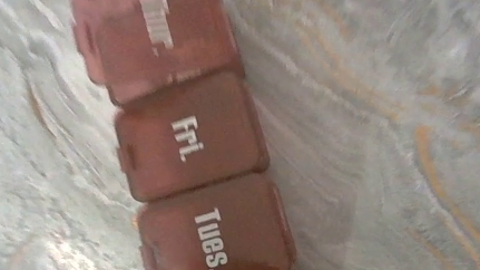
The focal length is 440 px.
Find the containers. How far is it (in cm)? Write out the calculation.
Location: (196, 195)
Opposite edges: (143, 260), (285, 220)
Size in pixels = √((285 − 143)² + (260 − 220)²) = 148 px
Physical size ≈ 4.0 cm
Distance from the camera = focal length × physical size ÷ size in pixels = 440 × 4.0 ÷ 148 = 11.9 cm
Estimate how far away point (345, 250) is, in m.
0.128
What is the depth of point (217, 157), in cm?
11.7
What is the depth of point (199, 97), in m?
0.118
